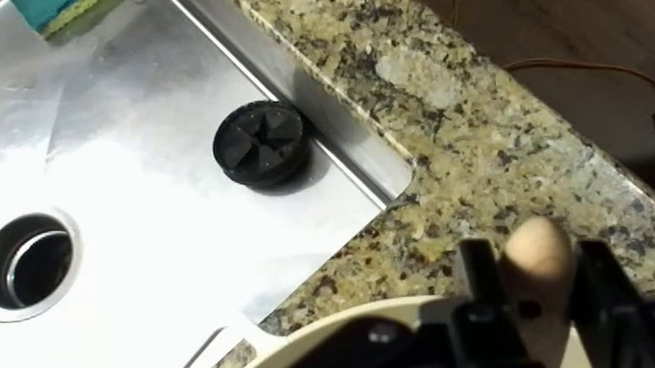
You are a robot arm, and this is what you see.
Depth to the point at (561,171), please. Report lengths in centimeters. 41.4 cm
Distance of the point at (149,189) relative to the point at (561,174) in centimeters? 40.0 cm
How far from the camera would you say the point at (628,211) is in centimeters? 39.5 cm
